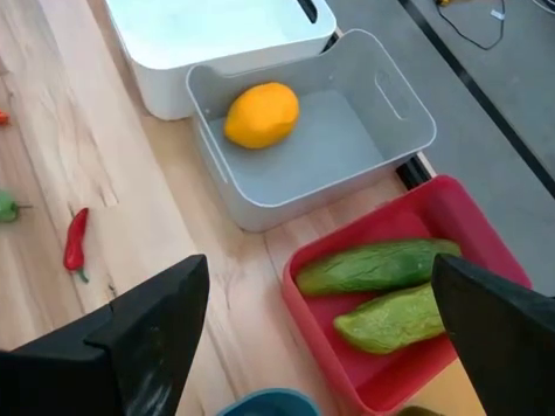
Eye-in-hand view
What is the lateral distance, with direction, from the gripper tips to the red basket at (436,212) (cm)? Just the number. Use signs: + is right. -> 13.4
What is the lateral distance, with direction, from the gripper tips to the grey bin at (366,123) (cm)? Just the number. Use signs: + is right. -> 7.7
how far do the fingers have to go forward to get to the grey bin
In cm, please. Just the number. -> 32.8
